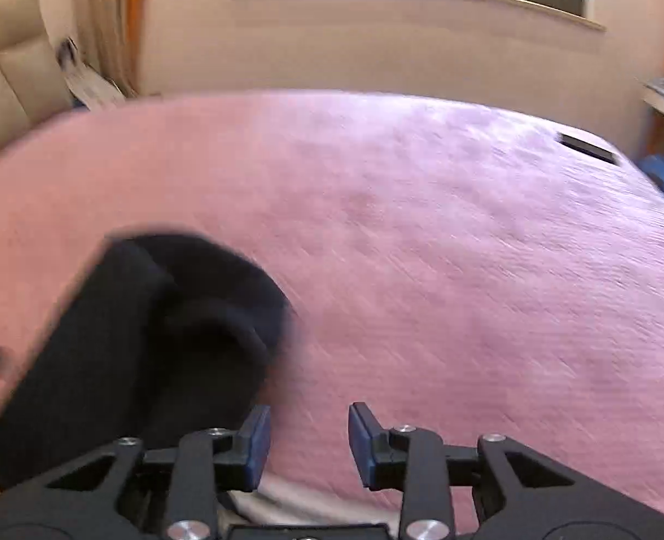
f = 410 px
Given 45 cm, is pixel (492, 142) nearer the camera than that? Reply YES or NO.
NO
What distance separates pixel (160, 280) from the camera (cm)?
33 cm or so.
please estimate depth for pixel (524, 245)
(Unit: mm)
Its depth is about 494 mm.
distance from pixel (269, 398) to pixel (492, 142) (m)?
~0.75 m
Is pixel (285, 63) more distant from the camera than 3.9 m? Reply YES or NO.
NO
